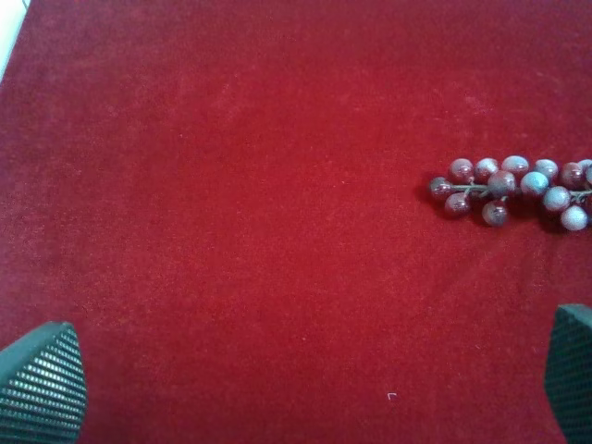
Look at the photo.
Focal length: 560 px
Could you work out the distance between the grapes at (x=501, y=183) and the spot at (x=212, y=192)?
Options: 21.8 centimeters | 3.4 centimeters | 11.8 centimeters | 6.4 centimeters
21.8 centimeters

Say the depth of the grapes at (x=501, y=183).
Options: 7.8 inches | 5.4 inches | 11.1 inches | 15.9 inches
15.9 inches

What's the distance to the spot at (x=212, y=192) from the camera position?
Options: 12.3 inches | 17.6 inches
17.6 inches

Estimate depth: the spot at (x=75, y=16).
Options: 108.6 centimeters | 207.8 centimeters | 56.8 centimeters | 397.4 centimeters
56.8 centimeters

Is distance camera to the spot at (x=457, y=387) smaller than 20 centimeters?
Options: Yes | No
No

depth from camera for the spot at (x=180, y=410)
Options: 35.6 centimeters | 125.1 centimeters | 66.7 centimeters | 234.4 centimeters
35.6 centimeters

